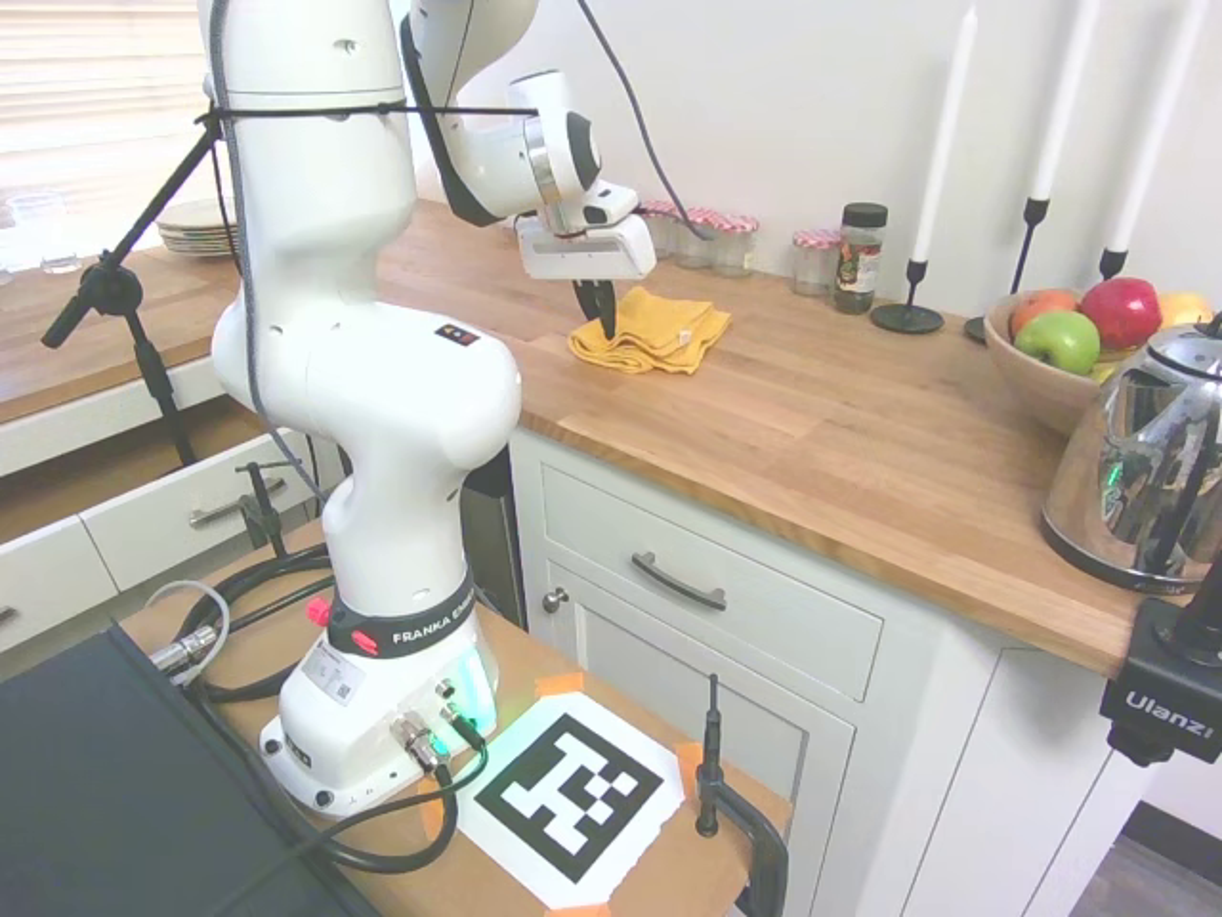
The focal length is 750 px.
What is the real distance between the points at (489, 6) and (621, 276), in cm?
40.0
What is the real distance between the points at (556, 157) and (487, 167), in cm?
7.6
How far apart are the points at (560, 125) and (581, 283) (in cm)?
24.8
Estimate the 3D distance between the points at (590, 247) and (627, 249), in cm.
6.1
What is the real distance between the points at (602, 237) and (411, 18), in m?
0.350
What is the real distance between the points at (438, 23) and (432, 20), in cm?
0.6
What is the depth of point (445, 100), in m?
0.708
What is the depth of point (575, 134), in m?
0.805
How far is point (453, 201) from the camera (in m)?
0.826
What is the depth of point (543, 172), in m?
0.811
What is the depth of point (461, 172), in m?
0.801
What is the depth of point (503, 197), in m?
0.828
